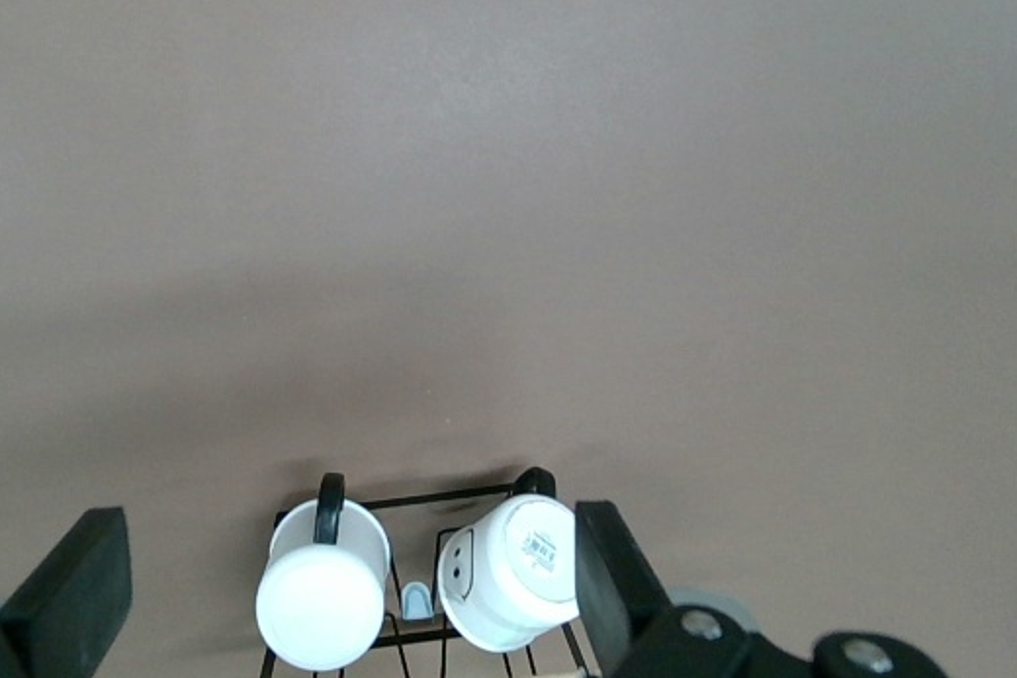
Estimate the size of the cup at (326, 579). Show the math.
Real size ~ 12.5 cm
Opposite edges: (303, 669), (347, 500)
Size in pixels = sqrt((347 - 303)**2 + (669 - 500)**2) = 175 px
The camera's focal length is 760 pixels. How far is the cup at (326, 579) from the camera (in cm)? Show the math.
Distance = focal length * real size / size in pixels = 760 * 12.5 / 175 = 54.3 cm
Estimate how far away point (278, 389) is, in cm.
64.9
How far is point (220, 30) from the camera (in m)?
0.609
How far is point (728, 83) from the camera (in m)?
0.629
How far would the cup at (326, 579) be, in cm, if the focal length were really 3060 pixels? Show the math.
Distance = focal length * real size / size in pixels = 3060 * 12.5 / 175 = 218.6 cm
